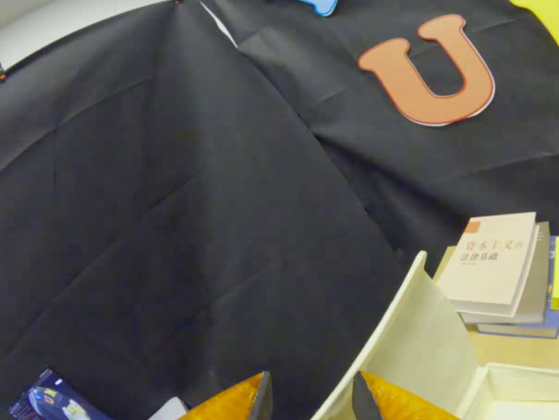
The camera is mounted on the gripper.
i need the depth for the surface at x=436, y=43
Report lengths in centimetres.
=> 59.4 cm
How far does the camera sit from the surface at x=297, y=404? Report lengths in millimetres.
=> 880 mm
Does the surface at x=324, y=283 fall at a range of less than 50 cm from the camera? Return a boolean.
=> false
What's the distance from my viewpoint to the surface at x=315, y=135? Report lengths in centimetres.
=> 103.8 cm
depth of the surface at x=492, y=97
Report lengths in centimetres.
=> 56.2 cm
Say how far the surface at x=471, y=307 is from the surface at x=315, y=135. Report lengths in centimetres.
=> 82.4 cm
